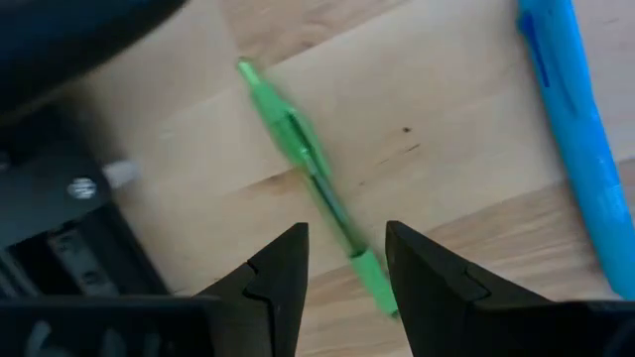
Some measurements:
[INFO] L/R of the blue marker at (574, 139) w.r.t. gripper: right
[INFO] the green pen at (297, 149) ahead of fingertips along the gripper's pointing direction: 4.4 centimetres
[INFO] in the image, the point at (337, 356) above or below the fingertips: below
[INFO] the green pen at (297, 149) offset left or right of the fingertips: left by 2.0 centimetres
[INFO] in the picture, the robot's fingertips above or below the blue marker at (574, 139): below
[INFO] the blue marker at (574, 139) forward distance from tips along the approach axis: 2.0 centimetres
